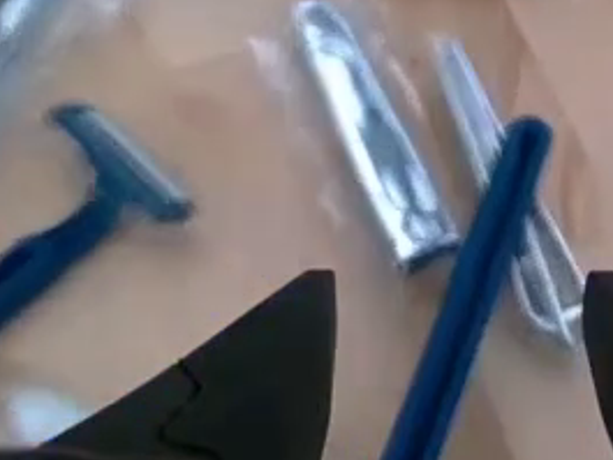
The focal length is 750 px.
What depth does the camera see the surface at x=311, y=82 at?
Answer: Around 0.189 m
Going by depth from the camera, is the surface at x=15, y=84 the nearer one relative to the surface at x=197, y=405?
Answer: No
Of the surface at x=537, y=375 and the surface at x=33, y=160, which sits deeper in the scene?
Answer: The surface at x=33, y=160
